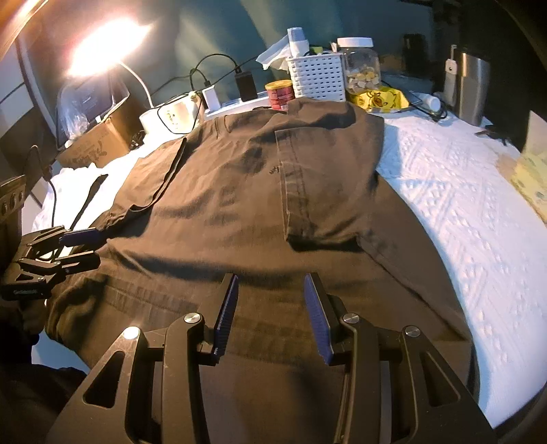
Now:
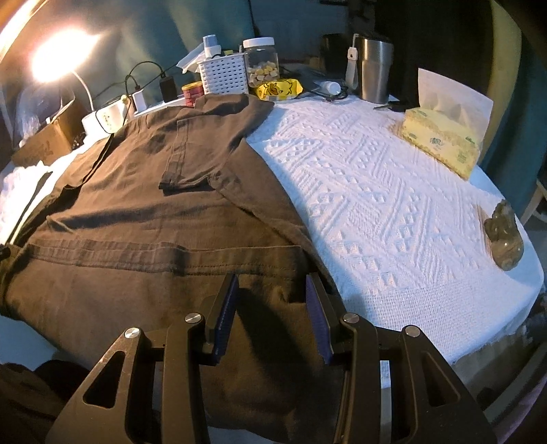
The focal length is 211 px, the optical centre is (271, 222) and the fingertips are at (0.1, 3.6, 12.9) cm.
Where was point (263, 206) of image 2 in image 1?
[431, 287]
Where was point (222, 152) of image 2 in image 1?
[359, 193]
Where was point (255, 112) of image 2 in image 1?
[375, 133]
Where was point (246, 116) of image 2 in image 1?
[367, 138]
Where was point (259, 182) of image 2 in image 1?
[421, 251]
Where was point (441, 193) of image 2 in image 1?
[542, 259]
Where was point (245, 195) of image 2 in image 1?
[410, 270]
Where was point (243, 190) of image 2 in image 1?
[405, 262]
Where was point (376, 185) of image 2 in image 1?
[503, 253]
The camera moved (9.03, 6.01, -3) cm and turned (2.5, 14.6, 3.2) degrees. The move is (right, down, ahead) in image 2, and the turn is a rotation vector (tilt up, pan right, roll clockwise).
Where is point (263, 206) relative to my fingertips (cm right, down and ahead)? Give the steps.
In image 1: (431, 287)
Lens distortion: too large to triangulate
Depth ≈ 17.0 cm
Right of the camera = (x − centre x) × depth ÷ focal length = (263 − 271) × 17.0 ÷ 211 = -0.6 cm
Down from the camera = (y − centre y) × depth ÷ focal length = (206 − 222) × 17.0 ÷ 211 = -1.3 cm
Offset = (right, down, depth) − fingertips = (-0.6, -1.3, 17.0) − (0.1, 3.6, 12.9) = (-0.7, -4.9, 4.1) cm
Between the fingers? no
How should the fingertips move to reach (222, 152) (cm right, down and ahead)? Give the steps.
In image 1: (359, 193)
Lens distortion: too large to triangulate
Depth ≈ 23.5 cm
Right of the camera ≈ -5.8 cm
Down from the camera ≈ -8.3 cm
Offset = (right, down, depth) − fingertips = (-5.8, -8.3, 23.5) − (0.1, 3.6, 12.9) = (-5.9, -11.9, 10.6) cm
Between the fingers? no
